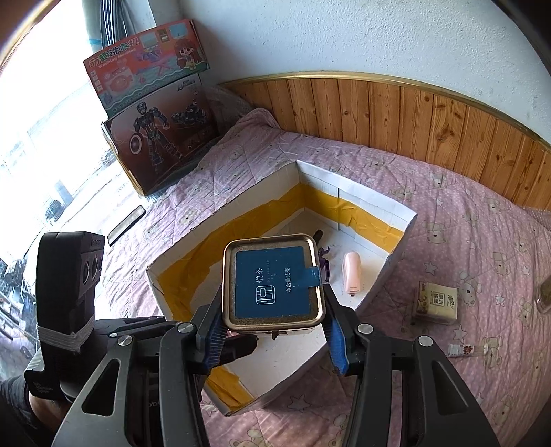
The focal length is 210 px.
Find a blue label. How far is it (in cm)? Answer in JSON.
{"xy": [274, 281], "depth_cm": 9.8}
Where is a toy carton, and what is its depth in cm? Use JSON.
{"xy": [157, 137], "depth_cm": 64.0}
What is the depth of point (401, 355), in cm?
6.1
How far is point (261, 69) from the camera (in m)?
0.589
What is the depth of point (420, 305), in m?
0.235
